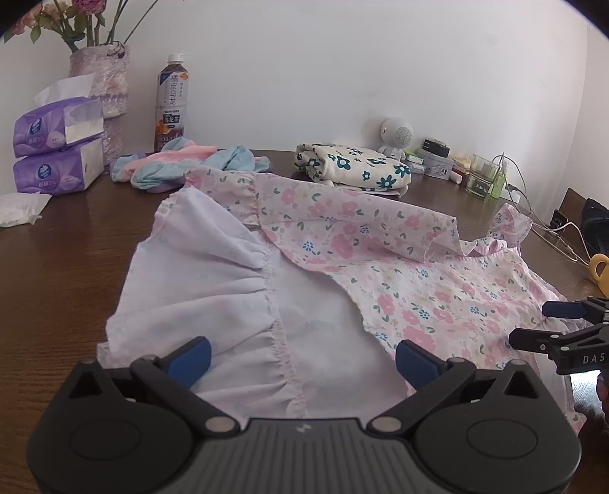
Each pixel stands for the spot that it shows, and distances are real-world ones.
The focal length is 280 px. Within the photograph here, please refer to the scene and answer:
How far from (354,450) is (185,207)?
0.187 meters

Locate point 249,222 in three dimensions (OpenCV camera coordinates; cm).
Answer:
(-5.1, -4.9, 25.7)

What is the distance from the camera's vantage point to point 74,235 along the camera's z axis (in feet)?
0.724

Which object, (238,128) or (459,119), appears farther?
(459,119)

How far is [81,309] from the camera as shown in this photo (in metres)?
0.154

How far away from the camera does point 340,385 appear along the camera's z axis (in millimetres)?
148

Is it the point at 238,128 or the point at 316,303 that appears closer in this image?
the point at 316,303

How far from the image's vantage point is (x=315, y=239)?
0.254 metres

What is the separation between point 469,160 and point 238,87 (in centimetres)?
75.3

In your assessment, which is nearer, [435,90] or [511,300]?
[511,300]

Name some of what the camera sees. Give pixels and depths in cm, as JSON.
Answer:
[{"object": "dark wooden table", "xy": [69, 258], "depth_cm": 19.2}, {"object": "pink floral dress", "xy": [400, 266], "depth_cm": 24.8}]

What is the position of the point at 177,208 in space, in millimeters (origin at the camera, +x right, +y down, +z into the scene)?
(-92, -48, 186)

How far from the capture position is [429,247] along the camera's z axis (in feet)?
0.847

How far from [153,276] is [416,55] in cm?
78.4

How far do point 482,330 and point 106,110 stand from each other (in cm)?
60.3

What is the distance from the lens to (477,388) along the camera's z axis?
7.8 centimetres

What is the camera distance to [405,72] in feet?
1.833

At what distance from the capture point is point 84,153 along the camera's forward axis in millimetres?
281
